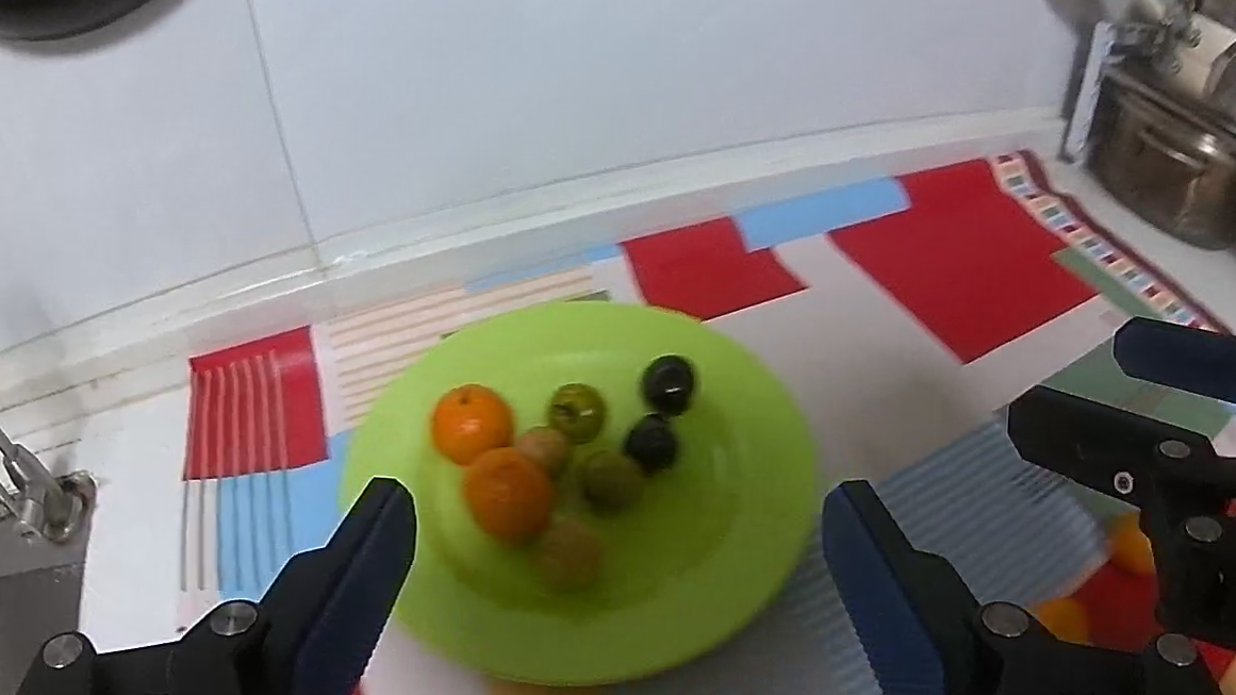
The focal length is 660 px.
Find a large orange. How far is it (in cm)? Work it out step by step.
Pixel: (468, 418)
Edges: (432, 439), (507, 405)
Span in the image = sqrt((507 - 432)^2 + (439 - 405)^2) = 82 px
Real span ≈ 3.8 cm
Depth = focal length * real span / span in the image = 660 * 3.8 / 82 = 30.6 cm
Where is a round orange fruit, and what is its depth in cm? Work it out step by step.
Pixel: (510, 495)
Edges: (473, 461), (542, 529)
Span in the image = sqrt((542 - 473)^2 + (529 - 461)^2) = 97 px
Real span ≈ 3.9 cm
Depth = focal length * real span / span in the image = 660 * 3.9 / 97 = 26.5 cm
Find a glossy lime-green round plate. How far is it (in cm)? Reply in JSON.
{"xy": [718, 533], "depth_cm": 26.8}
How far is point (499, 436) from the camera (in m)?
0.293
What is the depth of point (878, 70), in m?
0.447
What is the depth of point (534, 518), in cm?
25.4
